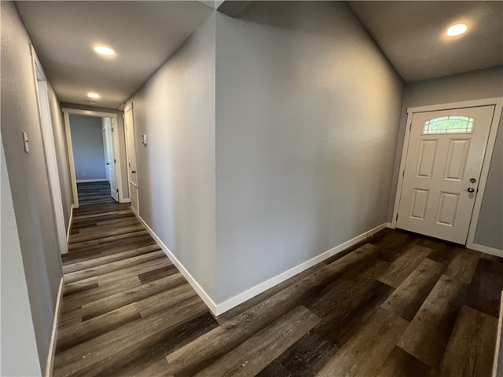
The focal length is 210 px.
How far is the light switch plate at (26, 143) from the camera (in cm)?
134.3
